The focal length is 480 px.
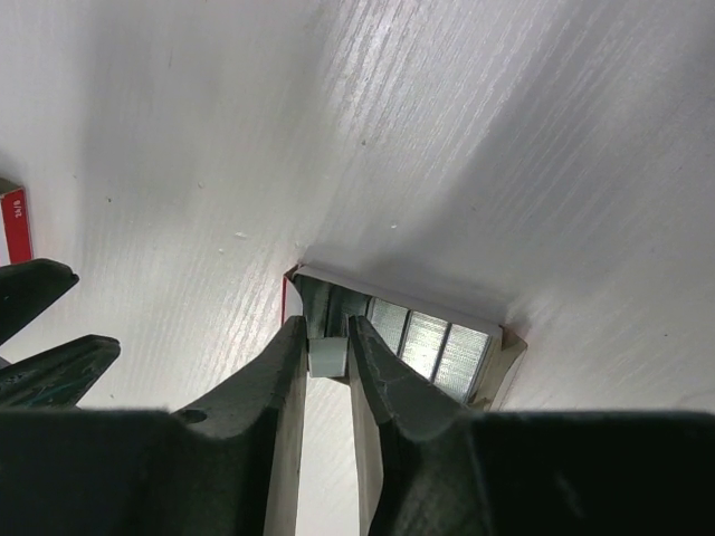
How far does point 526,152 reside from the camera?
0.12 m

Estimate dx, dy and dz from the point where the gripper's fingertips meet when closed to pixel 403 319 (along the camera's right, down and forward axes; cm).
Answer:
(2.4, -0.1, 0.5)

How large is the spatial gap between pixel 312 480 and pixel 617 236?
17.1 centimetres

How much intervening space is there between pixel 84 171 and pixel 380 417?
0.16 m

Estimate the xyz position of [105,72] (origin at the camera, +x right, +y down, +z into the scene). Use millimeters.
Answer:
(-80, -62, 149)

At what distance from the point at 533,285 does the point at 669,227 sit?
0.04m

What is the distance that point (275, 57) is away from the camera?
129 millimetres

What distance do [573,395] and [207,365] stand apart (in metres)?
0.14

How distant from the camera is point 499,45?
0.366ft

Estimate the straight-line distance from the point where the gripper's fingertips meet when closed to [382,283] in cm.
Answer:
2.2

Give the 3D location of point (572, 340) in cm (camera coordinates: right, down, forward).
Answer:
(6.2, 2.1, 14.4)

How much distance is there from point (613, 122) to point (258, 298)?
0.402ft

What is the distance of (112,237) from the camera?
7.32 inches

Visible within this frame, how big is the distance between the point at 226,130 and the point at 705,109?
0.396 ft

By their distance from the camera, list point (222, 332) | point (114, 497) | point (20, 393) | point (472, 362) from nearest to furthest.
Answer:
1. point (114, 497)
2. point (20, 393)
3. point (472, 362)
4. point (222, 332)

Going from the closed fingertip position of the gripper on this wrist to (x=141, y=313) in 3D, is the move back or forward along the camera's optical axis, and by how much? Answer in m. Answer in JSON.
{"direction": "forward", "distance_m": 0.055}

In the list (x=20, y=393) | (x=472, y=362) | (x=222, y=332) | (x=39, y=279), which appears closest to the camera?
(x=20, y=393)

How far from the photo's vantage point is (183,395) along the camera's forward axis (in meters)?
0.23

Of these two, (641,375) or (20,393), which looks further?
(641,375)

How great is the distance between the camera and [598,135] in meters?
0.12

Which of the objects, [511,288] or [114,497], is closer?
[114,497]

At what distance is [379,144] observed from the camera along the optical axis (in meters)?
0.13

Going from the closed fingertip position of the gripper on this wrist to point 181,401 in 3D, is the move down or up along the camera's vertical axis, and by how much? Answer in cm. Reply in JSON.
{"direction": "down", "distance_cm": 4.8}

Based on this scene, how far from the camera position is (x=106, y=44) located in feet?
0.47

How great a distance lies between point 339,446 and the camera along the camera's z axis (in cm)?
20.5

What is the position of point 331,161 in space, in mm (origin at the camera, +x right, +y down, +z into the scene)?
(-8, -31, 139)

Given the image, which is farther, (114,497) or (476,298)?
(476,298)
